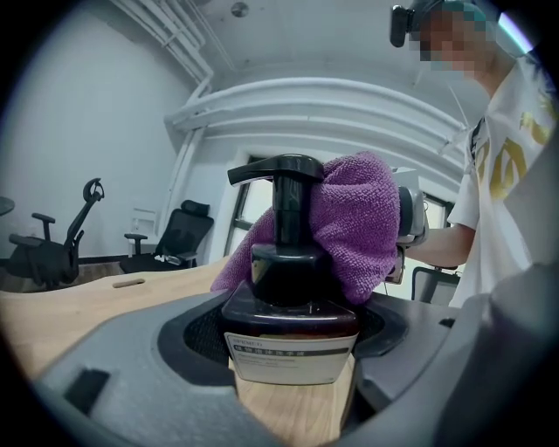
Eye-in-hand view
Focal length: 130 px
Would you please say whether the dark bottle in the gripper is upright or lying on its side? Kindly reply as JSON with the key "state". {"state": "upright"}
So is the spot at [258, 176] further from the camera than 0.7 ft, would you say? Answer yes or no. no
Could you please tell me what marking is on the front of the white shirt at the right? Gold or yellow lettering-like shapes
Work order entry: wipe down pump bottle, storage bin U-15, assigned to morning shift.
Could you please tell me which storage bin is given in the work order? U-15
Hey, which is nearer the camera, the pump at [282, 174] or the spot at [335, 144]? the pump at [282, 174]
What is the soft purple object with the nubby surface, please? A purple cloth
